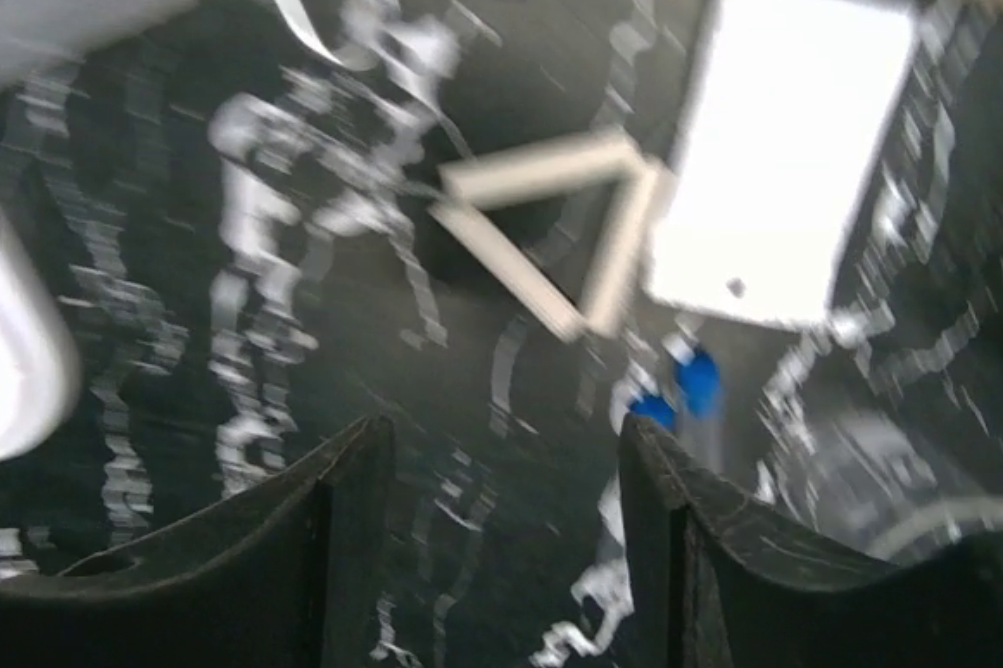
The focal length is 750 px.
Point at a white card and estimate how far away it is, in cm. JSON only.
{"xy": [807, 50], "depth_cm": 21.5}
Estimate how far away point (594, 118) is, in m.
0.22
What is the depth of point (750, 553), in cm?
7.8
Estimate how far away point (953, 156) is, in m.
0.23
